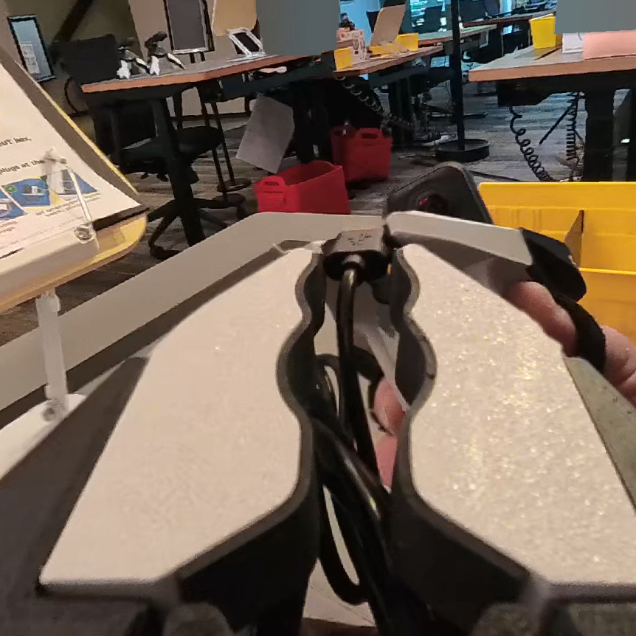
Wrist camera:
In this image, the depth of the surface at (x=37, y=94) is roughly 49.2 centimetres.
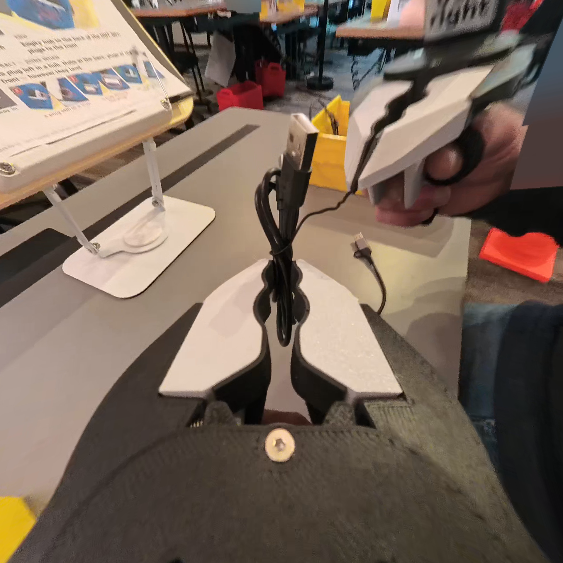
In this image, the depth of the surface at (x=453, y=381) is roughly 25.1 centimetres.
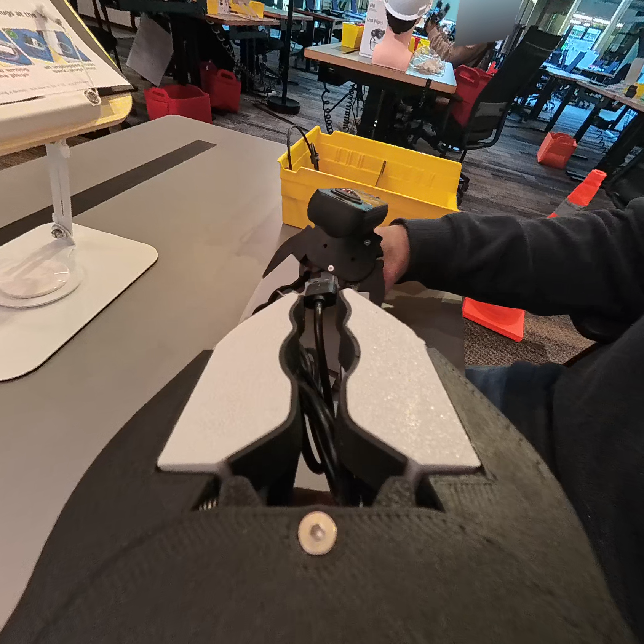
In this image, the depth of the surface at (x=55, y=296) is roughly 32.8 centimetres.
